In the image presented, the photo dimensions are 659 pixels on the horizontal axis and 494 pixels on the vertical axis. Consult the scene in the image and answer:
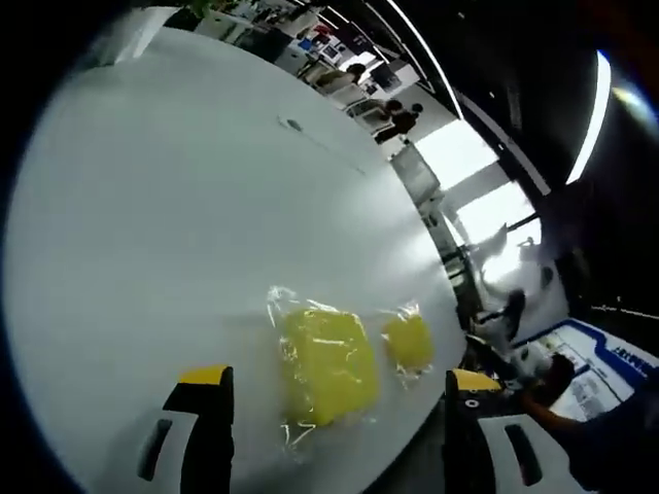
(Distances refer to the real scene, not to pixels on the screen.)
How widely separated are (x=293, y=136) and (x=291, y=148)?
4.8 cm

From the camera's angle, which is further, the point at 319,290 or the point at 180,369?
the point at 319,290

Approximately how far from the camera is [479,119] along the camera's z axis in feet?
9.980

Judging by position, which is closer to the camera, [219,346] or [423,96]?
[219,346]

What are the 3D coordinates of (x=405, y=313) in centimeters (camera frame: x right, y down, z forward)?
(11.3, 8.3, 36.3)

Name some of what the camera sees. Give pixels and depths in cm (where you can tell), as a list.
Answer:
- smaller bagged block (410, 341): 26.8 cm
- larger bagged silicone block (327, 362): 15.0 cm
- white worktop (154, 206)

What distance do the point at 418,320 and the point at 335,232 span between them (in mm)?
171

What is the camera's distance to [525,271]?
279.8 centimetres

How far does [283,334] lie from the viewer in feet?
0.568

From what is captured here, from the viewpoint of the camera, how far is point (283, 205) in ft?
0.793

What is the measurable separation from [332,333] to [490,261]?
1.150 m

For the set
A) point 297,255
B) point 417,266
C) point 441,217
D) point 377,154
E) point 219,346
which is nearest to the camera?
point 219,346

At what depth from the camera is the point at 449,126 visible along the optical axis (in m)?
3.726

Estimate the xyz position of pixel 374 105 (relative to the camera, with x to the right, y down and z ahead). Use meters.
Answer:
(0.420, -1.982, 2.135)

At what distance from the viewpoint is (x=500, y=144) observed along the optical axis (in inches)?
112.60

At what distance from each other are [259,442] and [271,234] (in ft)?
0.618

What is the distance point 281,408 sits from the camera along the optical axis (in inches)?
5.47

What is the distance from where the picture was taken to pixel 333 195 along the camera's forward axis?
0.343m
